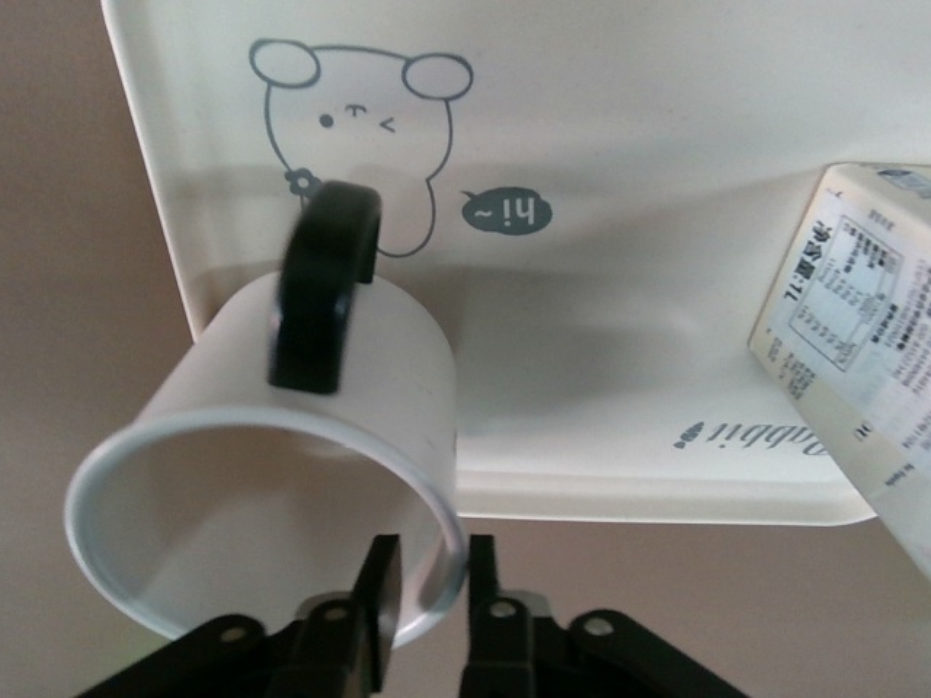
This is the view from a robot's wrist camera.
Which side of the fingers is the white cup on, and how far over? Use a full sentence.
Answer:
The off-center distance of the white cup from the gripper centerline is 20 mm to the left.
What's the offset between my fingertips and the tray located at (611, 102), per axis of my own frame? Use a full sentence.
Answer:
Seen from the gripper's frame, the fingertips reach the tray by moving 51 mm to the right, 134 mm up and 7 mm forward.
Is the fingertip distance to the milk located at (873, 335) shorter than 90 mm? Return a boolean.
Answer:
false
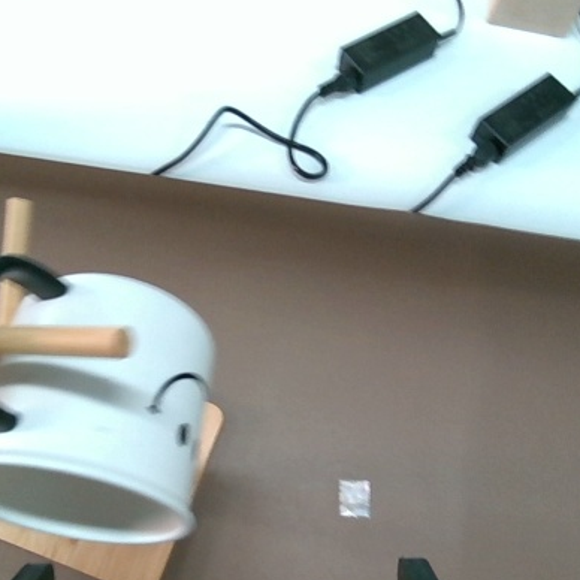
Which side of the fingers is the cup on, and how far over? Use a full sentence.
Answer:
The off-center distance of the cup from the gripper centerline is 53 mm to the left.
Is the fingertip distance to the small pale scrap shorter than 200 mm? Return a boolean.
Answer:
false
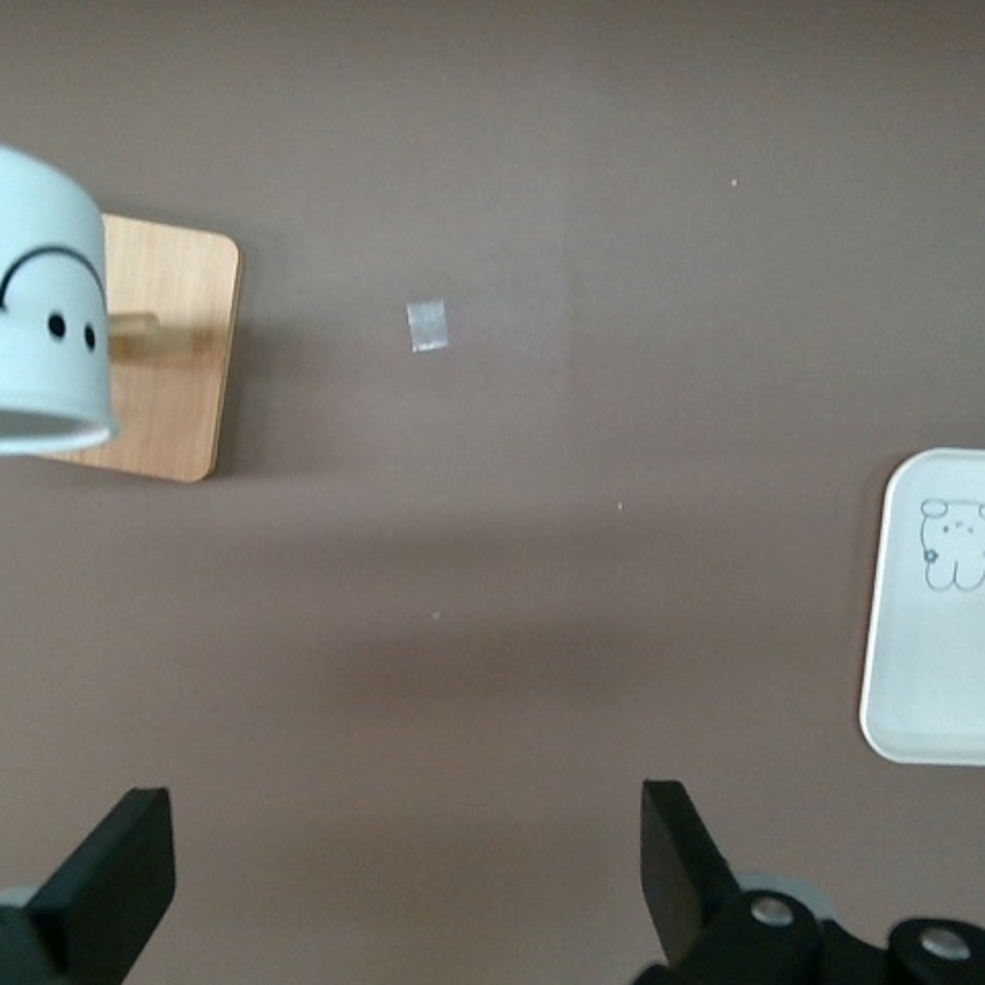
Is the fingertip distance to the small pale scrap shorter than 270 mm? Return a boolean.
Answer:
false
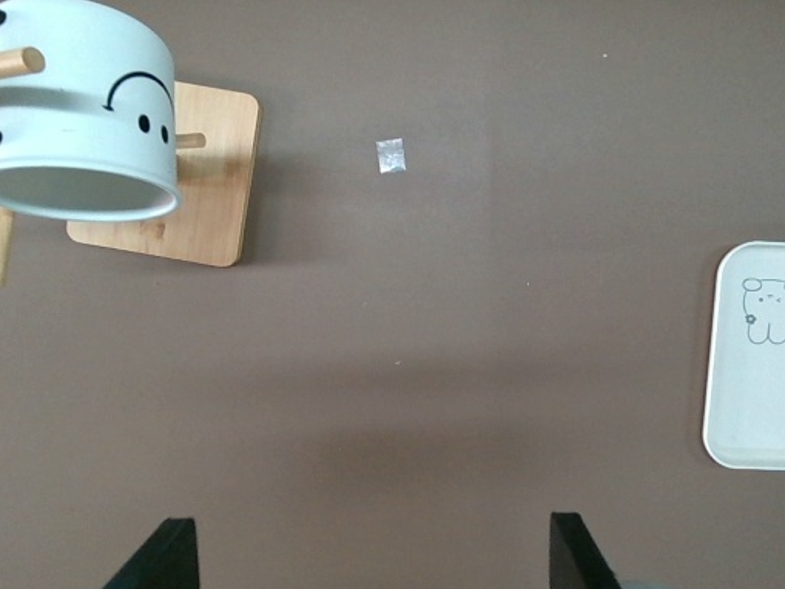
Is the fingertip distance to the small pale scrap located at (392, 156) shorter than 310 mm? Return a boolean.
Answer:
false
